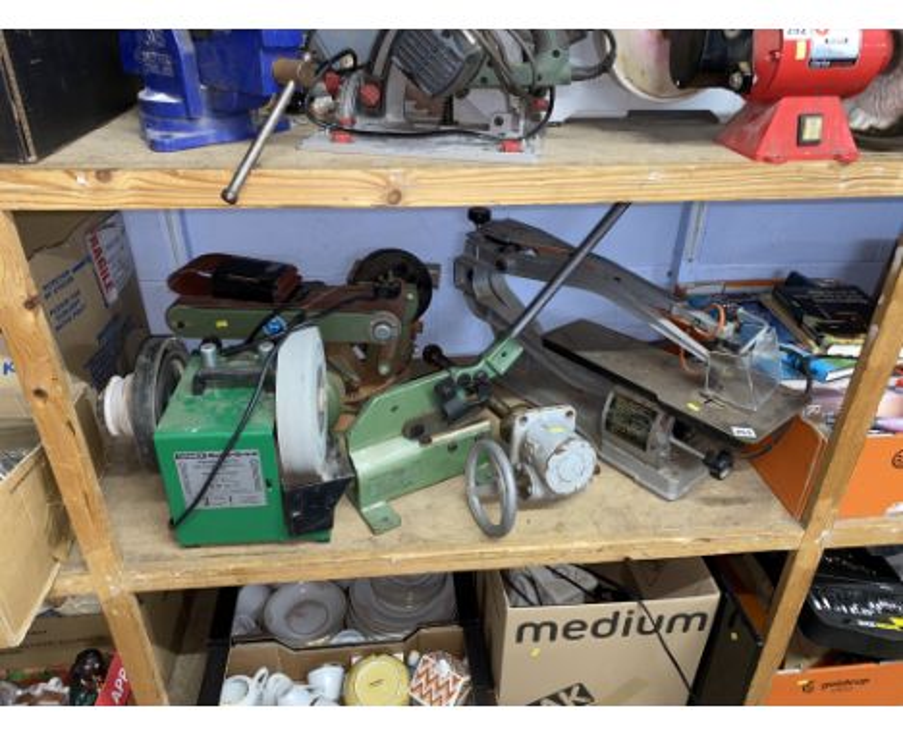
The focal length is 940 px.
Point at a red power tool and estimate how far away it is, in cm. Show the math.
Pixel: (784, 85)
Endpoints: (672, 70), (865, 87)
Size in the image = sqrt((865 - 672)^2 + (87 - 70)^2) = 194 px
Physical size: about 29.3 cm
Depth = focal length * physical size / size in the image = 940 * 29.3 / 194 = 142.0 cm
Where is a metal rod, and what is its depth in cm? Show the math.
Pixel: (568, 269)
Endpoints: (500, 340), (624, 203)
Size in the image = sqrt((624 - 500)^2 + (340 - 203)^2) = 185 px
Physical size: about 33.9 cm
Depth = focal length * physical size / size in the image = 940 * 33.9 / 185 = 172.2 cm
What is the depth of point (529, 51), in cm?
144.1
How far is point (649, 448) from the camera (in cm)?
187.0
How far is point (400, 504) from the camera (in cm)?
183.3
